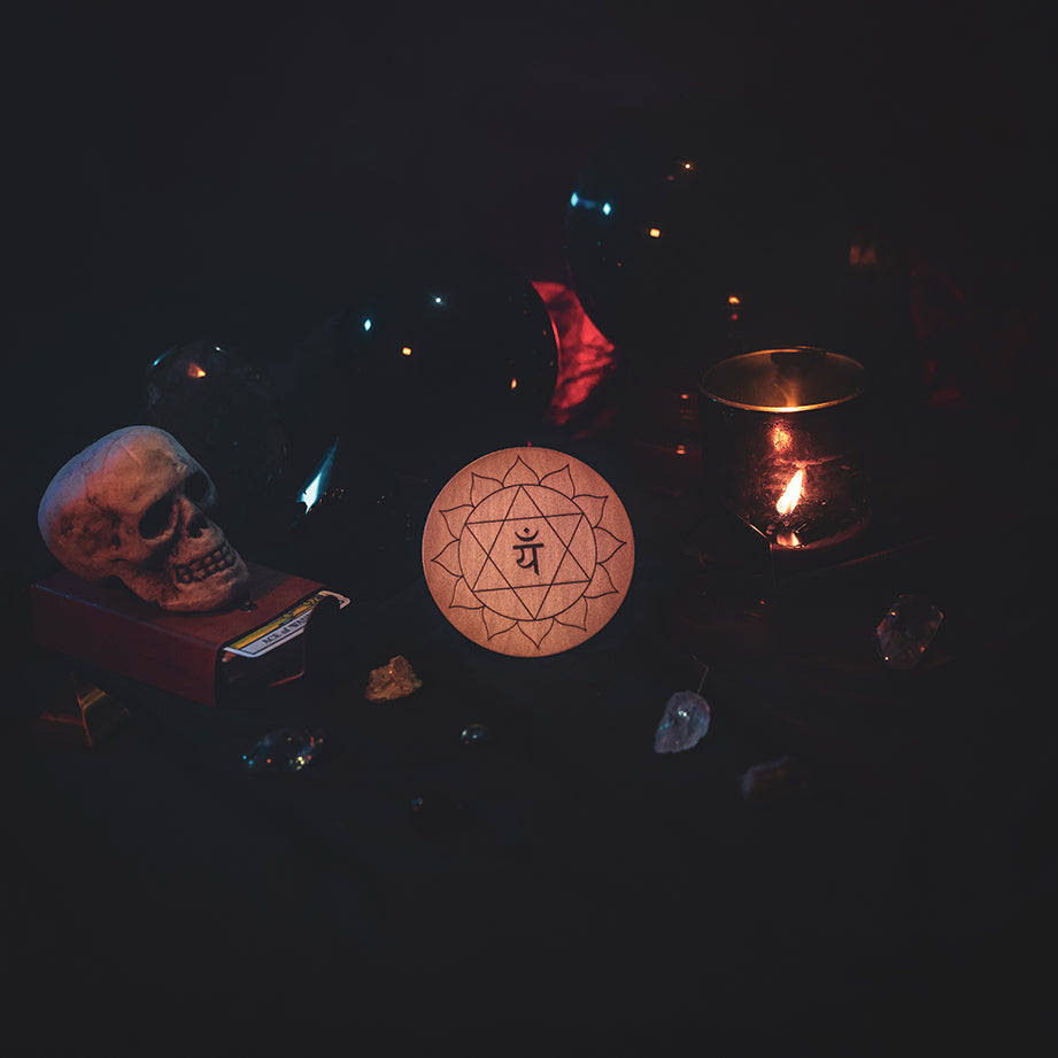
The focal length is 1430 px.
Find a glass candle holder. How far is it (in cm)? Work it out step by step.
Pixel: (787, 443)
Endpoints: (757, 352), (819, 547)
Size in pixels = √((819 − 757)² + (547 − 352)²) = 205 px
True size ≈ 9.7 cm
Distance from the camera = focal length × true size ÷ size in pixels = 1430 × 9.7 ÷ 205 = 67.7 cm
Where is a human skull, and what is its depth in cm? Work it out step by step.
Pixel: (143, 520)
Endpoints: (64, 465), (239, 594)
Size in pixels = √((239 − 64)² + (594 − 465)²) = 217 px
True size ≈ 9.7 cm
Distance from the camera = focal length × true size ÷ size in pixels = 1430 × 9.7 ÷ 217 = 63.9 cm
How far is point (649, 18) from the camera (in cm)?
85.1
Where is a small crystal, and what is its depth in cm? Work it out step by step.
Pixel: (283, 750)
Endpoints: (242, 762), (322, 740)
Size in pixels = √((322 − 242)² + (762 − 740)²) = 83 px
True size ≈ 3.4 cm
Distance from the camera = focal length × true size ÷ size in pixels = 1430 × 3.4 ÷ 83 = 58.6 cm
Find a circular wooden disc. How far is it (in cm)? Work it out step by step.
Pixel: (529, 551)
Endpoints: (427, 517), (627, 586)
Size in pixels = √((627 − 427)² + (586 − 517)²) = 212 px
True size ≈ 9.3 cm
Distance from the camera = focal length × true size ÷ size in pixels = 1430 × 9.3 ÷ 212 = 62.7 cm
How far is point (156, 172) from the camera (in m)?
0.83
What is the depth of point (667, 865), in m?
0.54
